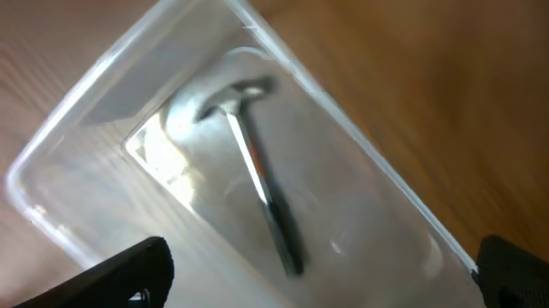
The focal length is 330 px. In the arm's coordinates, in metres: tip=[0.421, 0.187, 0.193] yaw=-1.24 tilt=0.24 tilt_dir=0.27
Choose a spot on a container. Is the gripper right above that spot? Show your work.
Container: pixel (60, 144)
Spot straight below the gripper: (316, 139)
Offset right in the picture ≈ -0.238 m
Offset up in the picture ≈ -0.006 m
Picture right, in the arm's axes = (cos(yaw), sin(yaw)) = (cos(-1.24), sin(-1.24)) = (0.325, -0.946)
Picture up, in the arm's axes = (-sin(yaw), cos(yaw)) = (0.946, 0.325)
Move = offset right · picture right + offset up · picture up = -0.238 · (0.325, -0.946) + (-0.006) · (0.946, 0.325) = (-0.083, 0.223) m
Goal = tip + move = (0.421, 0.187) + (-0.083, 0.223) = (0.338, 0.410) m
Length of the move = √((-0.083)² + 0.223²) = 0.238 m
Lined up (within 0.02 m)? 0.238 ≥ 0.02, so no
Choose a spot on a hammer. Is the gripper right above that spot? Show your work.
Hammer: pixel (255, 181)
Spot straight below the gripper: (316, 139)
Offset right in the picture ≈ -0.057 m
Offset up in the picture ≈ -0.040 m
Picture right, in the arm's axes = (cos(yaw), sin(yaw)) = (cos(-1.24), sin(-1.24)) = (0.325, -0.946)
Picture up, in the arm's axes = (-sin(yaw), cos(yaw)) = (0.946, 0.325)
Move = offset right · picture right + offset up · picture up = -0.057 · (0.325, -0.946) + (-0.040) · (0.946, 0.325) = (-0.056, 0.041) m
Goal = tip + move = (0.421, 0.187) + (-0.056, 0.041) = (0.365, 0.228) m
Length of the move = √((-0.056)² + 0.041²) = 0.069 m
Lined up (within 0.02 m)? 0.069 ≥ 0.02, so no
